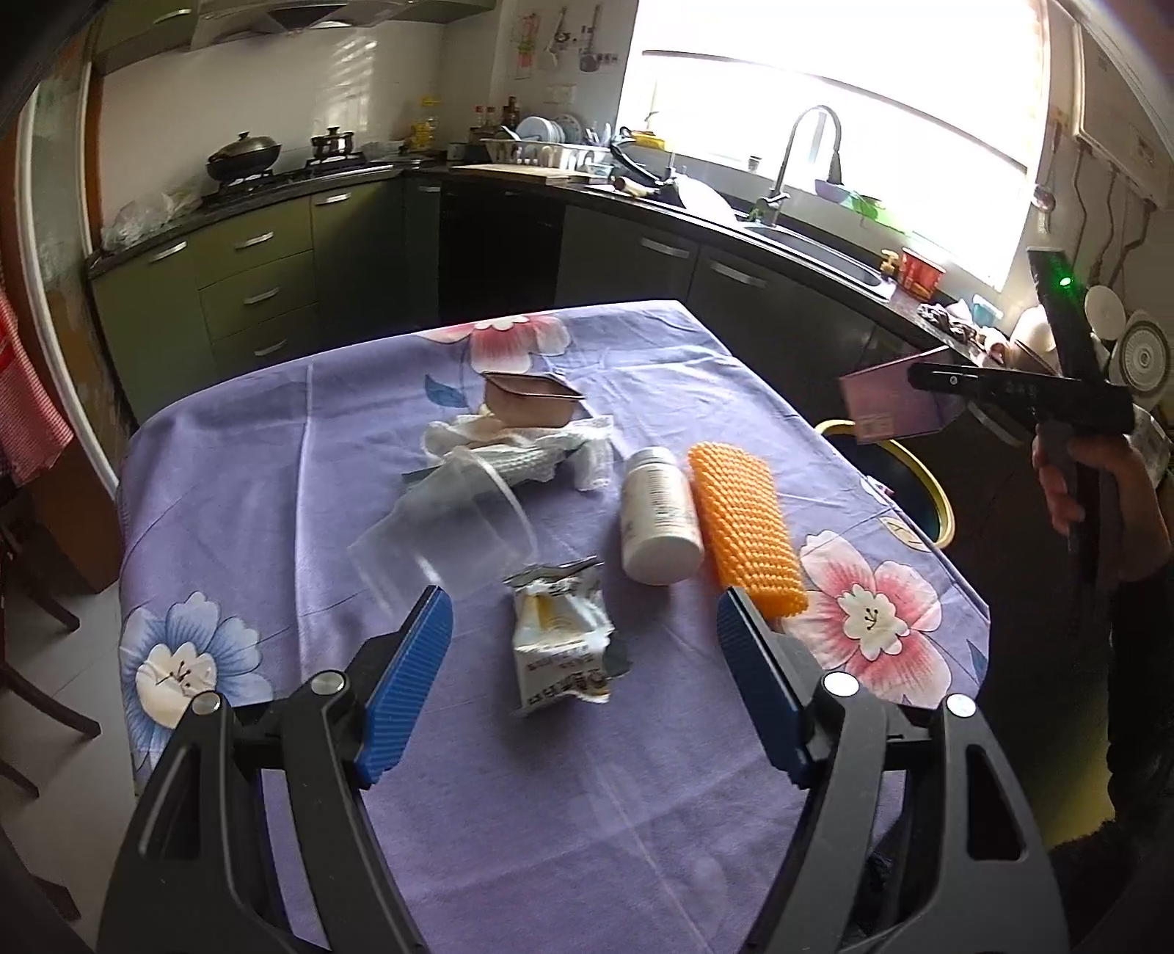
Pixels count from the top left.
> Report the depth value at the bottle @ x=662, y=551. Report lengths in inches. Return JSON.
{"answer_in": 9.8}
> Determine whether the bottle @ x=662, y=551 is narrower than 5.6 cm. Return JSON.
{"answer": true}
